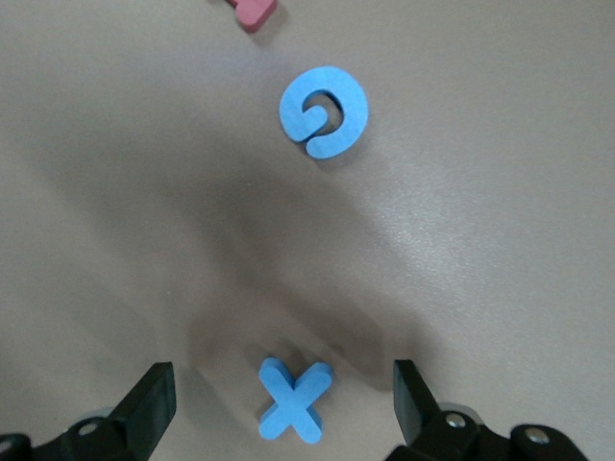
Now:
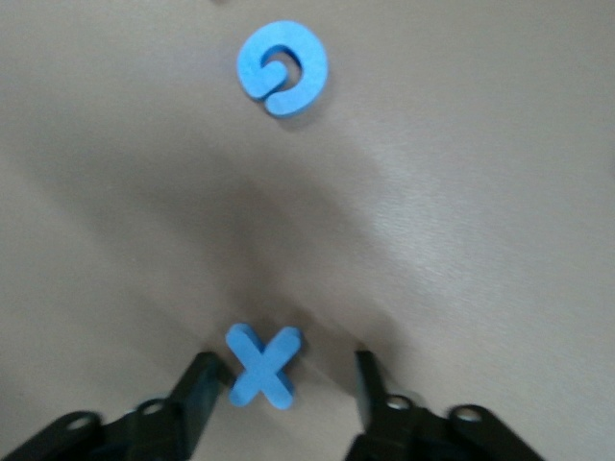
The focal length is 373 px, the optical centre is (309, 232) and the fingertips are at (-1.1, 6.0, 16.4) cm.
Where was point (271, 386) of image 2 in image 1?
[301, 421]
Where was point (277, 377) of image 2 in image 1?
[307, 413]
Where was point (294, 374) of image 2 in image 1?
[323, 409]
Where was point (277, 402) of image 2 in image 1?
[306, 437]
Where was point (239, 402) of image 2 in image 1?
[269, 435]
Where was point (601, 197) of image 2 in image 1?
out of view
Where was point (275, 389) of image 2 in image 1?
[305, 424]
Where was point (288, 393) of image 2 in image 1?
[317, 428]
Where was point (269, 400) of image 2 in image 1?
[299, 435]
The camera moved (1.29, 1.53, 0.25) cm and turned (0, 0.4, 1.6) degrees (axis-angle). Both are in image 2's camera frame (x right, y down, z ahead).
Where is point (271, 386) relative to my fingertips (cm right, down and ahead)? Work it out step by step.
In image 1: (301, 421)
Lens distortion: small
Without the rotation = (301, 421) rotated by (0, -0.4, -1.6) degrees = (304, 421)
Shift in y = 421 - 386 = 35 px
Pixels from centre = 421 - 232 = 189 px
Depth = (focal length * move down - pixels from centre * move ahead) / shift = (373 * 1.53 - 189 * 0.25) / 35 = (570.69 - 47.25) / 35 = 523.44 / 35 = 15.0 cm
Right of the camera = (x - centre x) * depth / focal length = (271 - 309) * 15.0 / 373 = -1.5 cm
Down from the camera = (y - centre y) * depth / focal length = (386 - 232) * 15.0 / 373 = 6.2 cm
Offset = (right, down, depth) - fingertips = (-1.5, 6.2, 15.0) - (-1.1, 6.0, 16.4) = (-0.4, 0.2, -1.4) cm
Is that point where the fingertips would close? yes
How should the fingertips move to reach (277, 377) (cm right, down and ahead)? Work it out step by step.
In image 1: (307, 413)
Lens distortion: small
Without the rotation = (307, 413) rotated by (0, -0.4, -1.6) degrees = (309, 413)
Shift in y = 413 - 377 = 36 px
Pixels from centre = 413 - 232 = 181 px
Depth = (focal length * move down - pixels from centre * move ahead) / shift = (373 * 1.53 - 181 * 0.25) / 36 = (570.69 - 45.25) / 36 = 525.44 / 36 = 14.6 cm
Right of the camera = (x - centre x) * depth / focal length = (277 - 309) * 14.6 / 373 = -1.3 cm
Down from the camera = (y - centre y) * depth / focal length = (377 - 232) * 14.6 / 373 = 5.7 cm
Offset = (right, down, depth) - fingertips = (-1.3, 5.7, 14.6) - (-1.1, 6.0, 16.4) = (-0.2, -0.3, -1.8) cm
Is that point where the fingertips would close? yes
